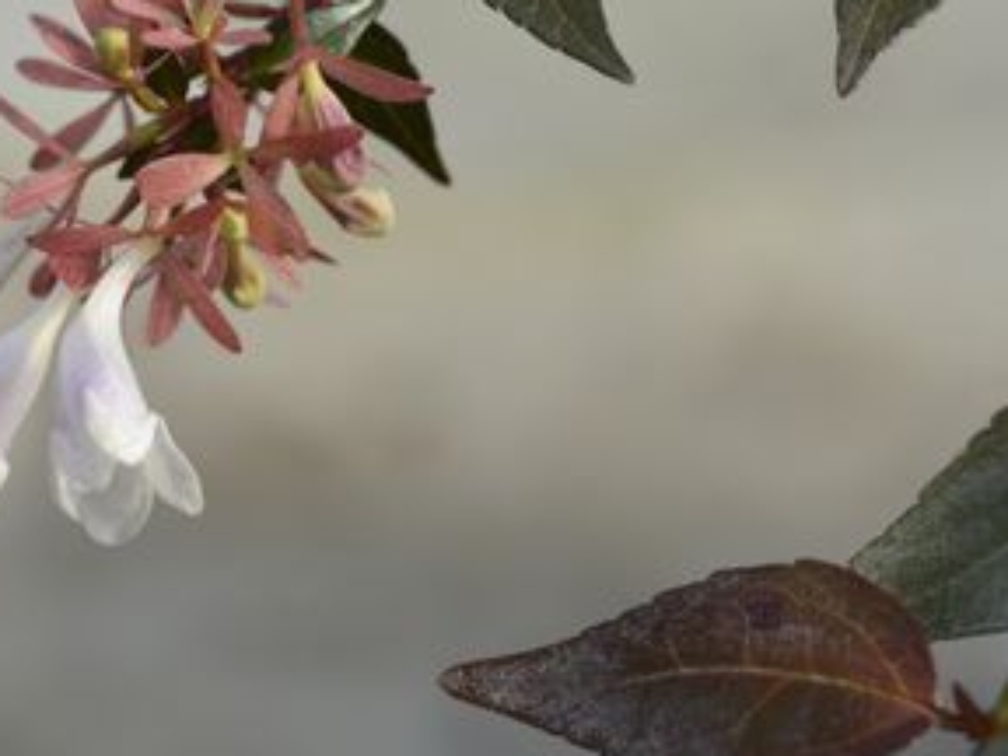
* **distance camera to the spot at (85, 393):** 26.4 centimeters.
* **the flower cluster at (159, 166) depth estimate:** 25.6 centimeters.
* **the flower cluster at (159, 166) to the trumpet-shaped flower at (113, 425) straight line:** 1.9 centimeters.
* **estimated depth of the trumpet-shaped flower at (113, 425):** 26.1 centimeters.
